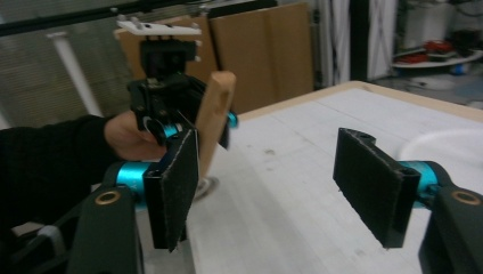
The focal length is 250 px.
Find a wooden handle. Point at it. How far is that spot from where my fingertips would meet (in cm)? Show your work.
Where the fingertips would meet: at (260, 151), depth ≈ 11.2 cm
Wooden handle: at (220, 88), depth ≈ 14.9 cm
Forward = object depth − fingertip depth = 14.9 − 11.2 = 3.7 cm
Right of the fingertips ≈ -2.1 cm
Down from the fingertips ≈ -3.5 cm
Distance = √(forward² + right² + down²) = √(3.7² + (-2.1)² + (-3.5)²) = 5.5 cm
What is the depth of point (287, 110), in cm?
62.7
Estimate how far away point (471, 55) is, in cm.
240.0
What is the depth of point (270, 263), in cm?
25.7
